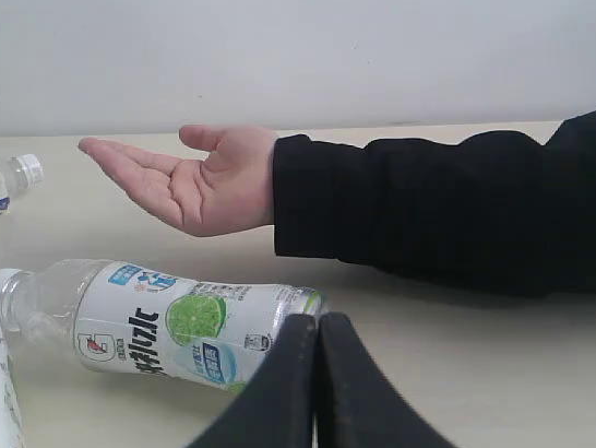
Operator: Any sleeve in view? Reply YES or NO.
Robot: YES
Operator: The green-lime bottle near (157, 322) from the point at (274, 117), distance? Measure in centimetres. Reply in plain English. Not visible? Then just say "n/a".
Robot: Somewhere around 42.0 cm.
